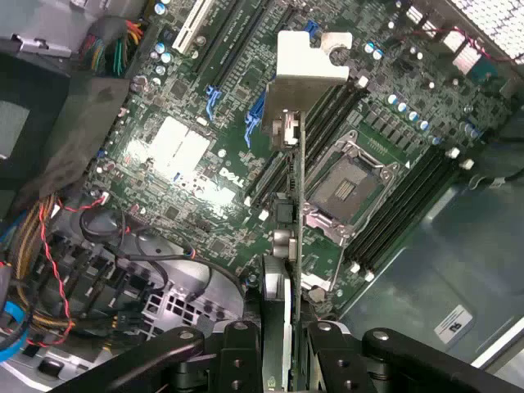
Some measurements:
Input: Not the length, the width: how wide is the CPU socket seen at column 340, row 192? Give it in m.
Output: I'd put it at 0.079m.
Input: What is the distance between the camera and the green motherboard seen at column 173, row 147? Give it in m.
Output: 0.334m from the camera.
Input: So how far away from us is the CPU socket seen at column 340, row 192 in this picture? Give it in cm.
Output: Estimated at 34.2cm.
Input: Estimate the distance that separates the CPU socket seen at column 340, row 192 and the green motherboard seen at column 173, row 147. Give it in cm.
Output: Straight line: 18.1cm.
